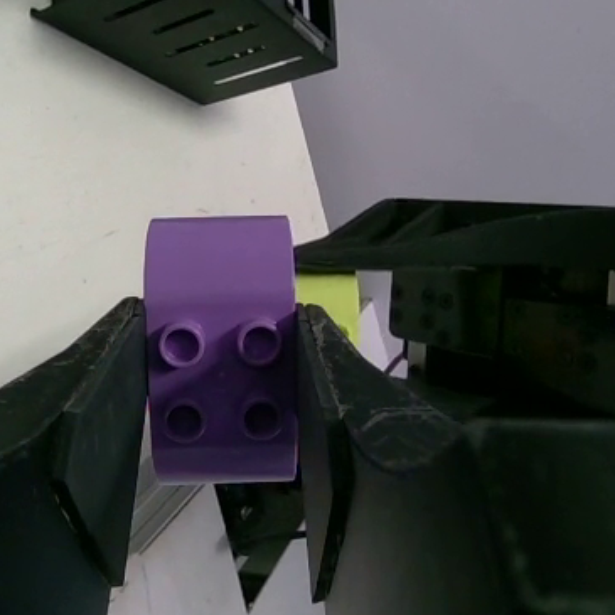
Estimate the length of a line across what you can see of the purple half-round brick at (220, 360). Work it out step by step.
Physical size ≈ 5.7 cm
Opposite edges: (218, 217), (223, 480)
Size in pixels = √((223 − 218)² + (480 − 217)²) = 263 px
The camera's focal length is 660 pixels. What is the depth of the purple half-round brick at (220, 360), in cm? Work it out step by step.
Distance = focal length × physical size ÷ size in pixels = 660 × 5.7 ÷ 263 = 14.3 cm
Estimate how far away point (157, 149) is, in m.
0.518
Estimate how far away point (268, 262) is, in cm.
14.0
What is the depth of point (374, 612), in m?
0.068
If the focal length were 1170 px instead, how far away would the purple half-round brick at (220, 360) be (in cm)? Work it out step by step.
Distance = focal length × physical size ÷ size in pixels = 1170 × 5.7 ÷ 263 = 25.4 cm
